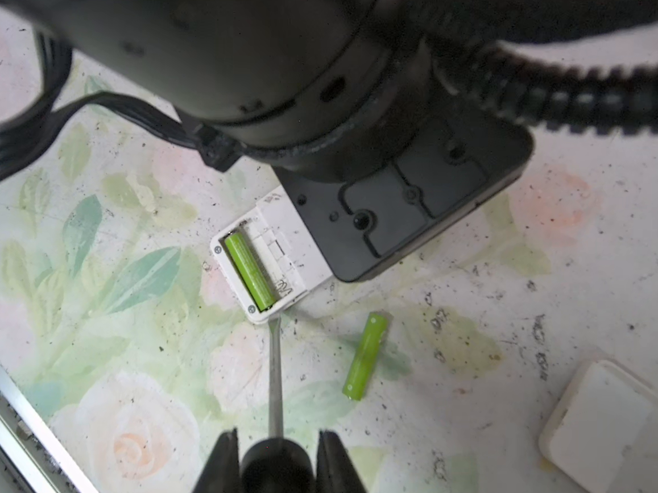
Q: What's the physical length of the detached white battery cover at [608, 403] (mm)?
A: Best guess, 57 millimeters.
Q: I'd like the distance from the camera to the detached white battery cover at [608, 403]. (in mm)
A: Somewhere near 193 millimeters.
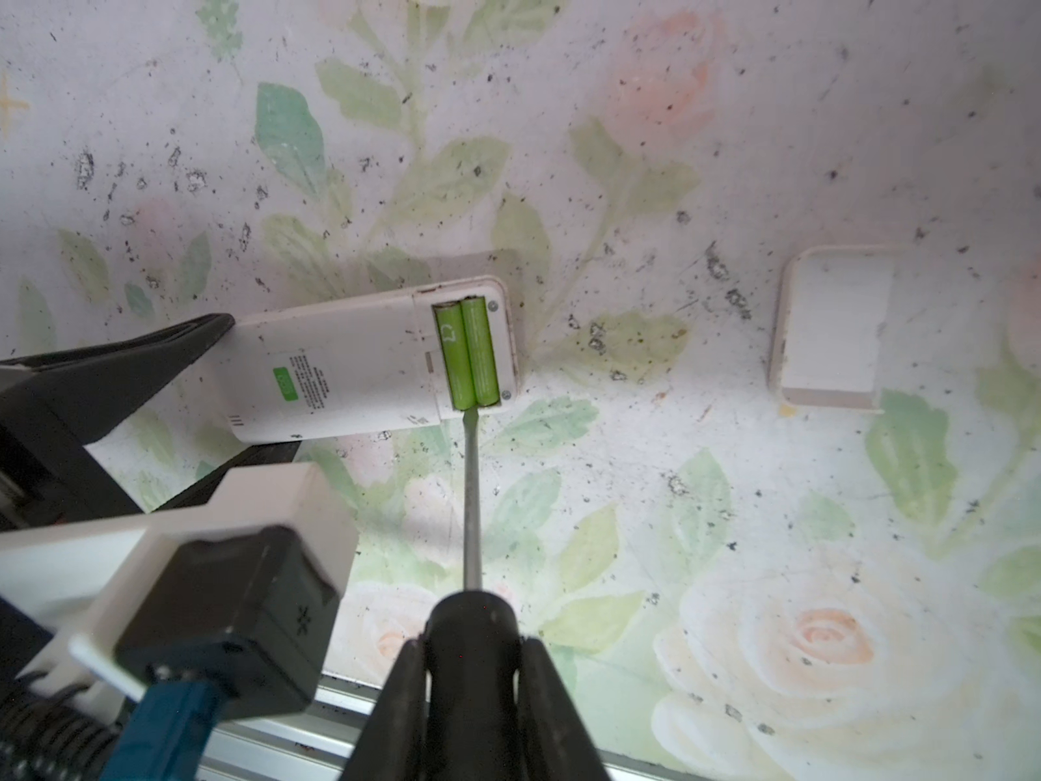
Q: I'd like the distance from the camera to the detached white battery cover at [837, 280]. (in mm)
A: Somewhere near 164 millimeters.
